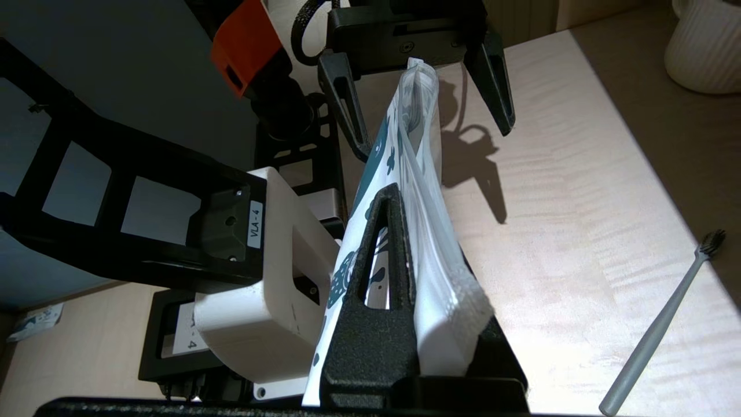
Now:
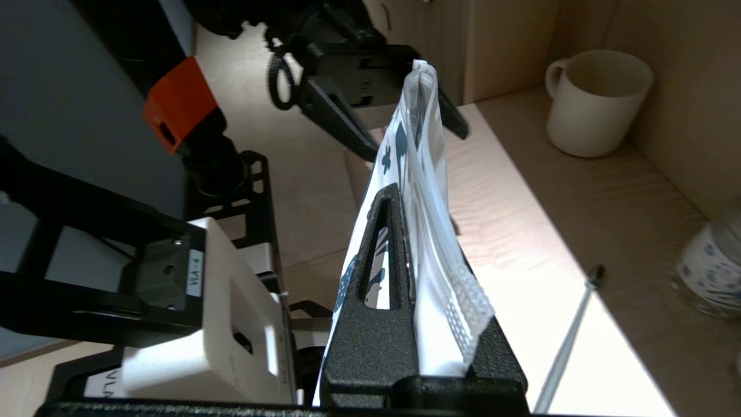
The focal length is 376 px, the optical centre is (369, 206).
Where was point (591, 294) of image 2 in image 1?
[702, 265]
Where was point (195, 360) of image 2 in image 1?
[256, 310]
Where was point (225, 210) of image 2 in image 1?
[293, 155]
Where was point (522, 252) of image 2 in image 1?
[614, 211]
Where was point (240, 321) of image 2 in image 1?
[305, 266]
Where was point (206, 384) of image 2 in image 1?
[269, 331]
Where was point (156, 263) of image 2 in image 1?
[219, 213]
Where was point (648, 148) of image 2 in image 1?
out of view
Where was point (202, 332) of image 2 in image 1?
[262, 284]
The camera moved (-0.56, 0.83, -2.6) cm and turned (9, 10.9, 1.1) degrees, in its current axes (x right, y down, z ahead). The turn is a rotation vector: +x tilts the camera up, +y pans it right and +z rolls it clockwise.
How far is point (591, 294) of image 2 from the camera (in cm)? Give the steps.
Match in image 1: (702, 265)
Lens distortion: small
With the camera's turn undone = (702, 265) rotated by (-9, -10.9, -1.1) degrees = (601, 310)
Disparity in y = 310 - 294 = 16 px
Pixels from centre = 310 - 206 = 104 px
Depth = (focal length * move down - pixels from centre * move ahead) / disparity = (376 * 0.83 - 104 * (-2.6)) / 16 = (312.08 - (-270.4)) / 16 = 582.48 / 16 = 36.4 cm
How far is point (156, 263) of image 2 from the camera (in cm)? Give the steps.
Match in image 1: (219, 213)
Lens distortion: small
With the camera's turn undone = (219, 213) rotated by (-9, -10.9, -1.1) degrees = (125, 281)
Disparity in x = 125 - 156 = -31 px
Pixels from centre = 125 - 369 = -244 px
Depth = (focal length * move right - pixels from centre * move ahead) / disparity = (376 * (-0.56) - (-244) * (-2.6)) / (-31) = (-210.56 - 634.4) / (-31) = -844.96 / (-31) = 27.3 cm
